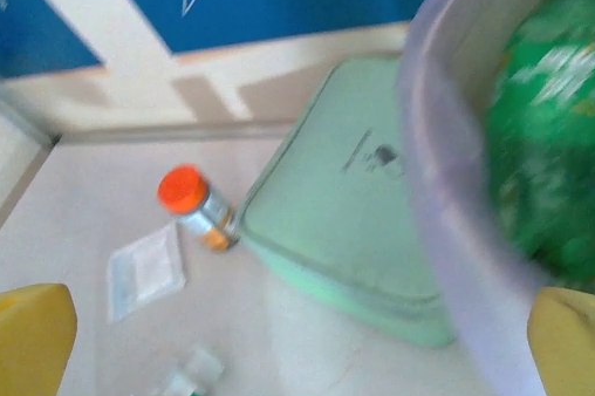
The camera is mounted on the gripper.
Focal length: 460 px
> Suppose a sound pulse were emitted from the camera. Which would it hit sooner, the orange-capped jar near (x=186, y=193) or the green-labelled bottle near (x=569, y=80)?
the green-labelled bottle
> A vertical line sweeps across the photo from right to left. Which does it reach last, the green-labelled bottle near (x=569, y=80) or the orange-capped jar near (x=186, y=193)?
the orange-capped jar
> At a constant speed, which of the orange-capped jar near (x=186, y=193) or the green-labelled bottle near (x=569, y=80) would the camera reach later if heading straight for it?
the orange-capped jar
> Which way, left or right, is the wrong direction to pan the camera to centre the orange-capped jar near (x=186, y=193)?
right
